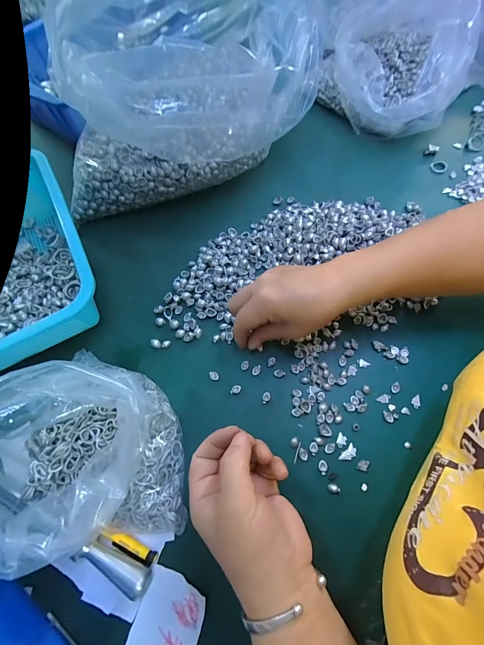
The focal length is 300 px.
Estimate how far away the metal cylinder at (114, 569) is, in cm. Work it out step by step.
Edge pixels: (83, 547), (143, 594)
True size ≈ 6.3 cm
Apparent size = √((143 − 83)² + (594 − 547)²) = 76 px
Depth = focal length × true size / apparent size = 300 × 6.3 / 76 = 24.9 cm
